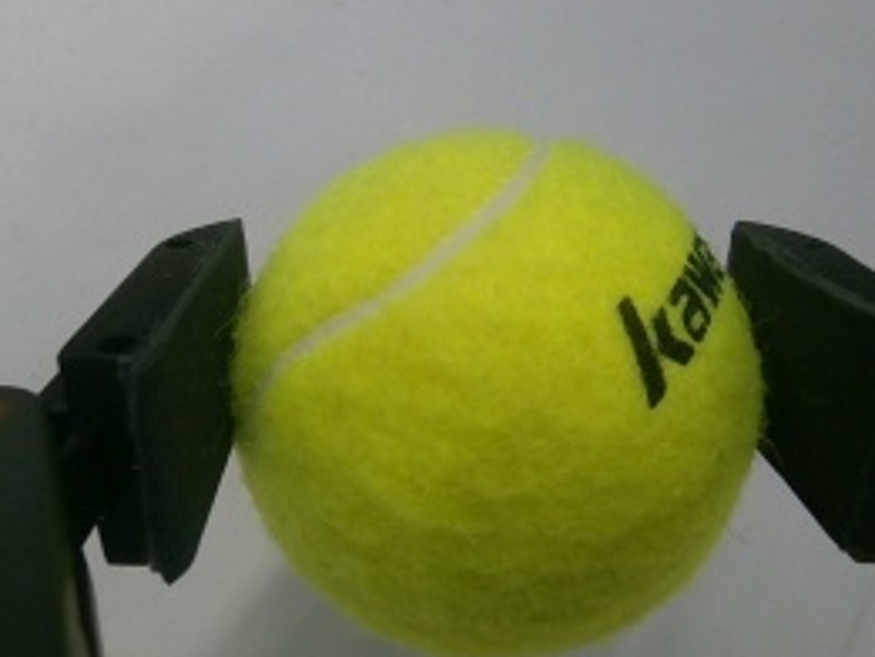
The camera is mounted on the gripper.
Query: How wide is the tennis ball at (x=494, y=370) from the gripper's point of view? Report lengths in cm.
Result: Best guess: 6.6 cm.
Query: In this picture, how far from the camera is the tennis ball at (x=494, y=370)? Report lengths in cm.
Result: Estimated at 7.8 cm.
